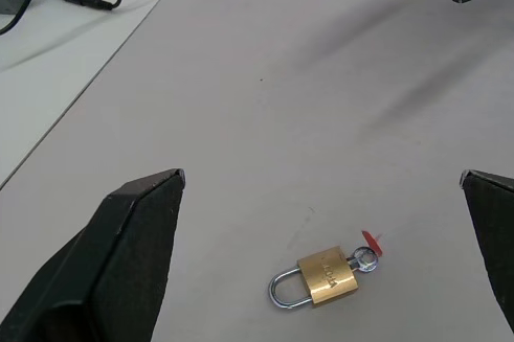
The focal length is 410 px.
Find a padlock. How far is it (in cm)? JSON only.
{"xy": [327, 272], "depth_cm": 19.8}
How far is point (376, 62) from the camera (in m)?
0.297
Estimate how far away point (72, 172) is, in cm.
24.8
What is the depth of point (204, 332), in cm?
18.7
